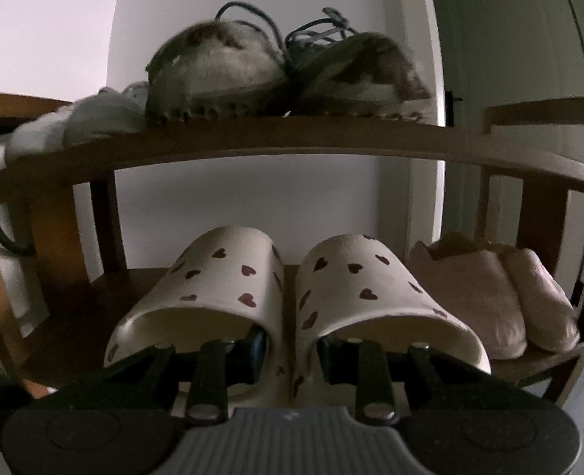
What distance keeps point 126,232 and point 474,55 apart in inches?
58.18

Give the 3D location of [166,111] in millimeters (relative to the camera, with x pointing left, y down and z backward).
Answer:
(67, -68, -138)

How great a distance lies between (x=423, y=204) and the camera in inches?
19.15

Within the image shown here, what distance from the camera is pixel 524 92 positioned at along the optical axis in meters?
0.801

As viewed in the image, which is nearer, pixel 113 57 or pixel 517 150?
pixel 517 150

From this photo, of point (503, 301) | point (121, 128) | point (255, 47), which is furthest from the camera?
point (503, 301)

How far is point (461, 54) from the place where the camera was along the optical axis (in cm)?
102.7

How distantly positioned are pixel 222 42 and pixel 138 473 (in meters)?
0.163

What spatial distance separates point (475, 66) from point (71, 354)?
157.3 centimetres

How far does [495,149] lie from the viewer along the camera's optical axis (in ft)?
0.474

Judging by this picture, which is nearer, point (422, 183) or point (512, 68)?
point (422, 183)

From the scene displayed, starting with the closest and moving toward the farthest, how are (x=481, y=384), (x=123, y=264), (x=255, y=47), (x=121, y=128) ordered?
(x=481, y=384)
(x=255, y=47)
(x=121, y=128)
(x=123, y=264)

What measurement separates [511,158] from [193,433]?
20.8 centimetres

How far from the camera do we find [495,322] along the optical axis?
0.215 meters

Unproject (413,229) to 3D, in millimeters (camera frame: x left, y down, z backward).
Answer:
(-216, -17, -497)

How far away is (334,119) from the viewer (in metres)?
0.138

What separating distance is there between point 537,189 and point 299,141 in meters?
0.380

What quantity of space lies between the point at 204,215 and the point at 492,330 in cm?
47.8

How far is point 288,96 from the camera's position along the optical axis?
15.2cm

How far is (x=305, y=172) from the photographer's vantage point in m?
0.507

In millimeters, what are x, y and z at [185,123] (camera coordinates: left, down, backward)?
(55, -59, -138)

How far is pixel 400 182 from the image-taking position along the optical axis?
49.8 centimetres
